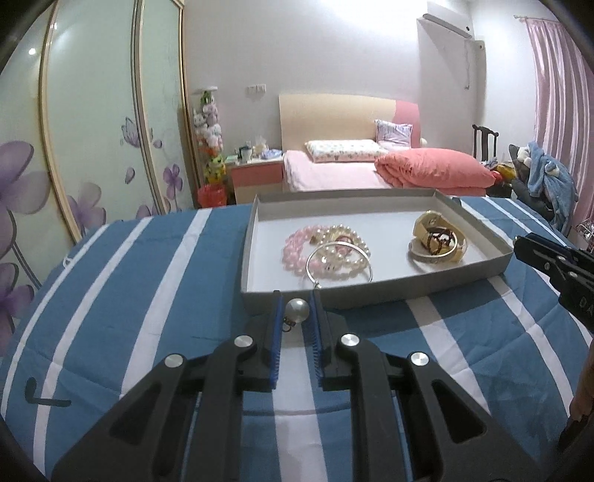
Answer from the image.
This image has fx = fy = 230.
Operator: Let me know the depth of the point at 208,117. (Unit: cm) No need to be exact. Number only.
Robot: 165
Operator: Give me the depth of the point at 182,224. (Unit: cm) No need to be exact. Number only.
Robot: 35
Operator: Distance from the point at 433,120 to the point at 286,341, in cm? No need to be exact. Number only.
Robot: 284
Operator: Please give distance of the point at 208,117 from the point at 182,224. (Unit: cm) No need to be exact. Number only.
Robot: 175
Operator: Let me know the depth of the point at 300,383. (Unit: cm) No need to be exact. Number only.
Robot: 14
